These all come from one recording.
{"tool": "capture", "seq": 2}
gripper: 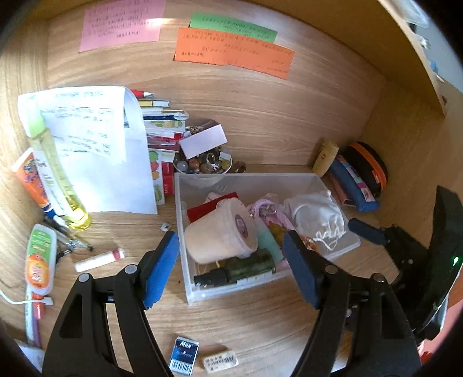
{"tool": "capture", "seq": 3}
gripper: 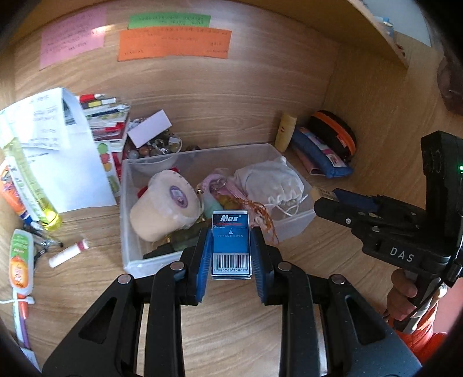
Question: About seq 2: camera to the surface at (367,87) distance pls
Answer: The surface at (367,87) sits about 31.3 cm away.

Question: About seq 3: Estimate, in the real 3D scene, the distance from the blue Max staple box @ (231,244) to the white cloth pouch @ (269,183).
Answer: Roughly 12.6 cm in a straight line.

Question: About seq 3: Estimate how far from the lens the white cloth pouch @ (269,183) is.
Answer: About 22.5 cm from the camera.

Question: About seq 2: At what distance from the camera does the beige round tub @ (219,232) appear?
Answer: Close to 16.6 cm.

